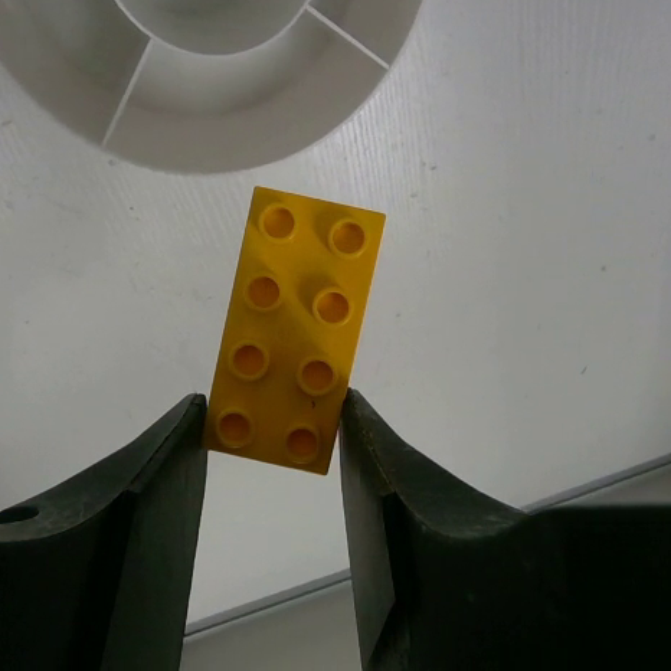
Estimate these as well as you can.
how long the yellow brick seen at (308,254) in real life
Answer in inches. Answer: 2.4
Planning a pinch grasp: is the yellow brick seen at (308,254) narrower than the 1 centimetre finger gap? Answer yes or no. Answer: no
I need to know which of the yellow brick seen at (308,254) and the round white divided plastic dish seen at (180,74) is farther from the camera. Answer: round white divided plastic dish
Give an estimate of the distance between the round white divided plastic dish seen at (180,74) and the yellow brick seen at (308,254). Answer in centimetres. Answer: 18.5
